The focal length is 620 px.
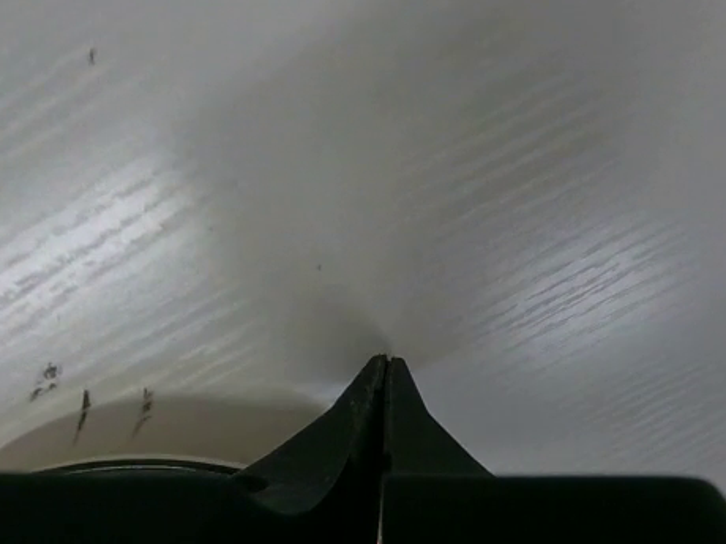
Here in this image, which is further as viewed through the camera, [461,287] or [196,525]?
[461,287]

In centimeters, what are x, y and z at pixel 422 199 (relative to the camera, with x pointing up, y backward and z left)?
(1.6, -13.8, -1.3)

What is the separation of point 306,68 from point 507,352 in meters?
0.081

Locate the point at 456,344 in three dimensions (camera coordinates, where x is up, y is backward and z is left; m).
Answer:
(-0.018, -0.150, -0.023)

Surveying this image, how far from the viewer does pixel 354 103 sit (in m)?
0.131

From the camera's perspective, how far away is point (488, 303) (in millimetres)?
147

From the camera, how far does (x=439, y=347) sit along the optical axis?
149 millimetres

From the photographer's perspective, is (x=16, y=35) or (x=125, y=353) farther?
(x=125, y=353)

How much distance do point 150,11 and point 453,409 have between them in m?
0.111

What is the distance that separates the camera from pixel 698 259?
14.7 centimetres

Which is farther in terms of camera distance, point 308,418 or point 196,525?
point 308,418

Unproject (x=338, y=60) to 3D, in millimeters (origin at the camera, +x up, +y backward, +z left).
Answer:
(43, -128, 5)

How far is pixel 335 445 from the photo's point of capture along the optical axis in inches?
3.57

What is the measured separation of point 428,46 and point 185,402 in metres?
0.098

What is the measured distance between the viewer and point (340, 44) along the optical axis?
127mm

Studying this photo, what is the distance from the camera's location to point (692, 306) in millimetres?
151

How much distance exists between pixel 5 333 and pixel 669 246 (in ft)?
0.507

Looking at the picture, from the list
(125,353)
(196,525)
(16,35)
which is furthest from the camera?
(125,353)

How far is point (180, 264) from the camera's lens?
0.139 meters

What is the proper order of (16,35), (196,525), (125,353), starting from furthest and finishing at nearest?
(125,353) > (16,35) > (196,525)

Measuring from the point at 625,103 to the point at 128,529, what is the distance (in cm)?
13.3

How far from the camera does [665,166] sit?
13.9 centimetres

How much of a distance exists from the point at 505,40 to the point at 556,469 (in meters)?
0.110
